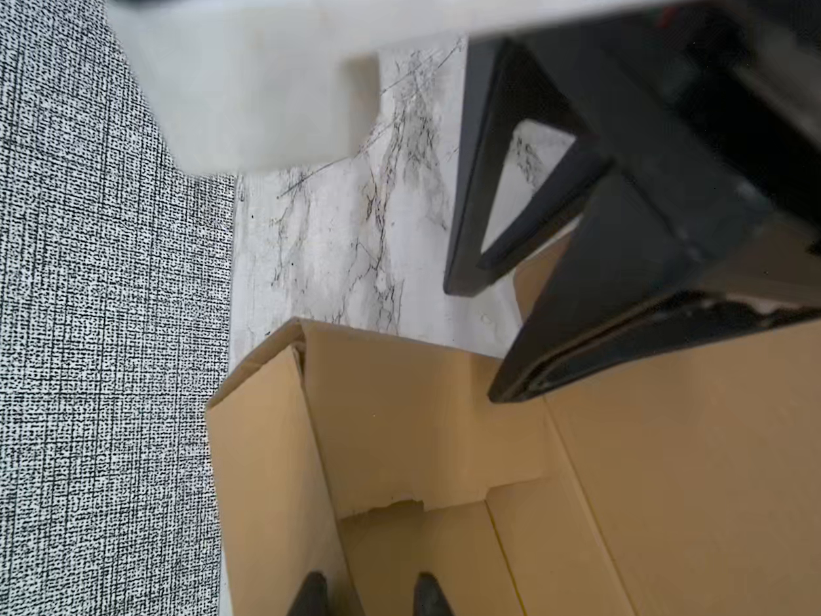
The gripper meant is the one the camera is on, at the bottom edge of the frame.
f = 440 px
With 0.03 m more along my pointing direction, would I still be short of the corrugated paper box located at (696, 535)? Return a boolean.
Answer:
true
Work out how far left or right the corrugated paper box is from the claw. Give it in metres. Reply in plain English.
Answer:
Seen from the wrist camera, the corrugated paper box is offset from the fingertips by 0.129 m to the right.
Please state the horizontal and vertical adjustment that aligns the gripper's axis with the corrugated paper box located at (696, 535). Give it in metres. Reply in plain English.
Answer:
The alignment correction needed for the corrugated paper box located at (696, 535) in the end effector's frame is 0.129 m to the right and 0.049 m down.
